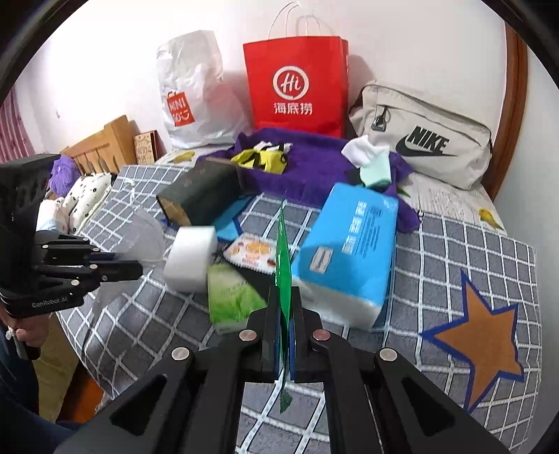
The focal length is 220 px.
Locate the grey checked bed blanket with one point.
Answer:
(472,251)

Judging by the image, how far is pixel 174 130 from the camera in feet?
1.620

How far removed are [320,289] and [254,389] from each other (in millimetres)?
112

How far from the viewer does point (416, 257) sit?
241 millimetres

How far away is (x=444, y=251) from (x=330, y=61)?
1.370 feet

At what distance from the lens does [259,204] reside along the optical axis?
33.1cm

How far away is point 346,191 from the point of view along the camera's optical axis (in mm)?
255

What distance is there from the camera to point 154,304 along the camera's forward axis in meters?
0.221

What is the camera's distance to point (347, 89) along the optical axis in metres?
0.431

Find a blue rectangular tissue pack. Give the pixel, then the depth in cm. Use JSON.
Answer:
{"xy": [346, 251], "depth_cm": 18.8}

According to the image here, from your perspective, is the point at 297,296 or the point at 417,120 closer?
the point at 297,296

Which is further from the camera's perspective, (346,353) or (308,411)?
(308,411)

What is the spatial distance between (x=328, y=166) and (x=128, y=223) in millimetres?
411

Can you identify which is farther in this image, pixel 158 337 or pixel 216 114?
pixel 216 114

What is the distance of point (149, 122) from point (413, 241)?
3.426ft

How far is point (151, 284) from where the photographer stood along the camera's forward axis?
0.791 feet

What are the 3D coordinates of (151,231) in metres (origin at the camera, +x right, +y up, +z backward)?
(-0.122, 0.006, -0.171)

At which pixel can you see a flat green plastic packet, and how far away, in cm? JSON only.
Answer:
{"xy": [282, 258], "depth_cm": 11.6}

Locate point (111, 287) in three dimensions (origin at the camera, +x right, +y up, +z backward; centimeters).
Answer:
(-16.6, -4.8, -15.4)

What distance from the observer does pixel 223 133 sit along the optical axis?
1.619ft
